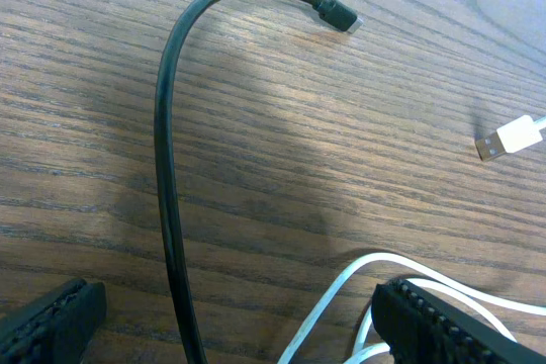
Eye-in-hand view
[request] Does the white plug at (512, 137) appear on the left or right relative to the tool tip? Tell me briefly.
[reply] Going by the photo, right.
